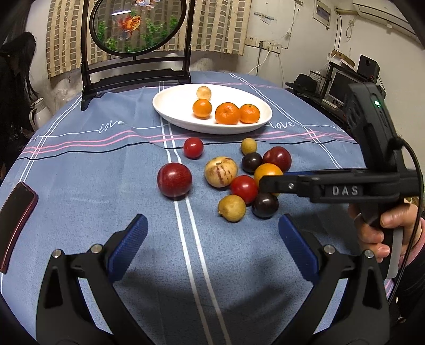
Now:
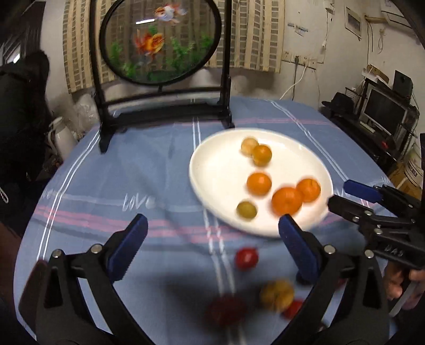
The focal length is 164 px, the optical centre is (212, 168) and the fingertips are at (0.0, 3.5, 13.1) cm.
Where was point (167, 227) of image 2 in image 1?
[132, 133]
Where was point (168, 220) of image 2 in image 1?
[133, 131]
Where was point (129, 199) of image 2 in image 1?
[104, 125]
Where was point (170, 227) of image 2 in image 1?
[135, 133]
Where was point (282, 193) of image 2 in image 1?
[222, 106]
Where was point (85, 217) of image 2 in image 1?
[66, 143]
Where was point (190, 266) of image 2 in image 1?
[148, 155]
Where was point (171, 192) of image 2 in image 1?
[138, 119]
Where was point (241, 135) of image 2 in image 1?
[196, 86]
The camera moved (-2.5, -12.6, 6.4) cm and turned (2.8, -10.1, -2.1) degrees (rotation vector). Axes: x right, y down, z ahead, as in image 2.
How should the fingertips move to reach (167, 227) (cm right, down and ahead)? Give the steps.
In image 1: (132, 133)
Lens distortion: too large to triangulate
Depth ≈ 19.9 cm
Right of the camera ≈ -5.9 cm
Down from the camera ≈ 7.7 cm
From the fingertips = (right, down, depth) - fingertips = (-5.9, 7.7, 19.9) - (0.0, 3.5, 13.1) = (-5.9, 4.2, 6.8) cm
Between the fingers? no
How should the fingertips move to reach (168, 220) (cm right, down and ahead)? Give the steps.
In image 1: (133, 131)
Lens distortion: too large to triangulate
Depth ≈ 20.9 cm
Right of the camera ≈ -6.1 cm
Down from the camera ≈ 7.1 cm
From the fingertips = (right, down, depth) - fingertips = (-6.1, 7.1, 20.9) - (0.0, 3.5, 13.1) = (-6.1, 3.6, 7.8) cm
Between the fingers? no
